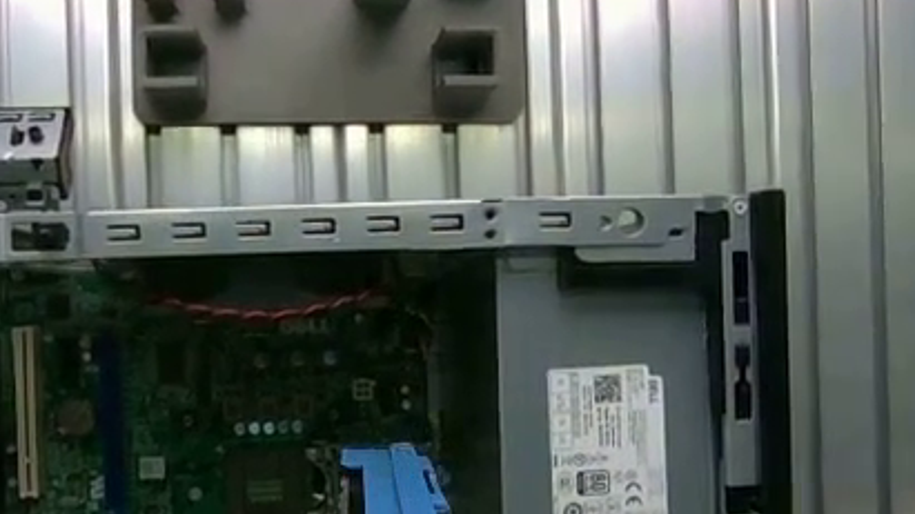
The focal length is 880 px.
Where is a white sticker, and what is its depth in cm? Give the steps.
Location: (606, 410)
Opposite edges: (553, 474), (664, 470)
Size in pixels = √((664 − 553)² + (474 − 470)²) = 111 px
Real size ≈ 4.1 cm
Distance = focal length × real size ÷ size in pixels = 880 × 4.1 ÷ 111 = 32.5 cm
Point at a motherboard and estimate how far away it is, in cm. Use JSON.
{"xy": [150, 439], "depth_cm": 45.3}
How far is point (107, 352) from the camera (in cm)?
44.9
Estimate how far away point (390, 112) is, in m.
0.471
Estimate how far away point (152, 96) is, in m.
0.446
